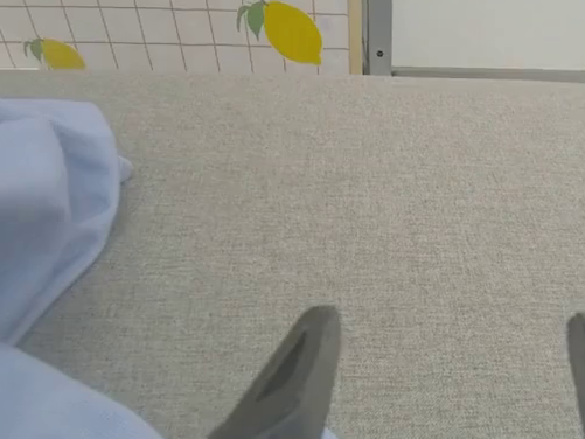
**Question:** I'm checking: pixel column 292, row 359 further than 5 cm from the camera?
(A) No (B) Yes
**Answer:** (B) Yes

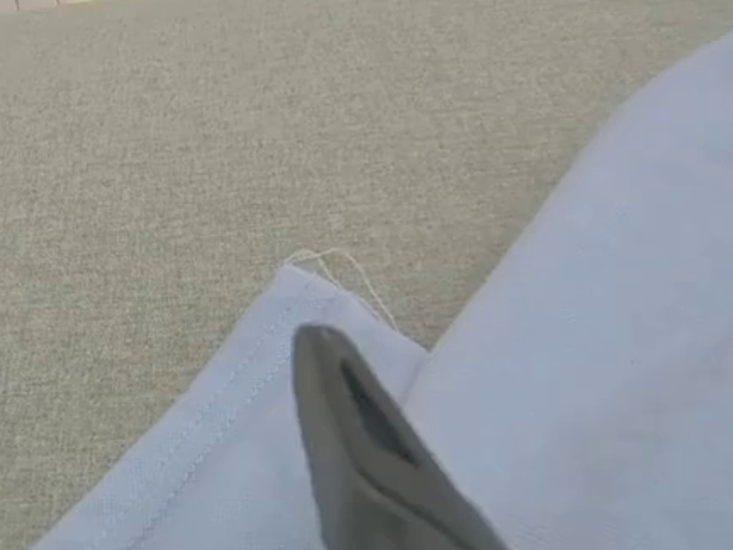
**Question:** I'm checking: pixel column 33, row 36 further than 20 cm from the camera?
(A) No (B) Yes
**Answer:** (B) Yes

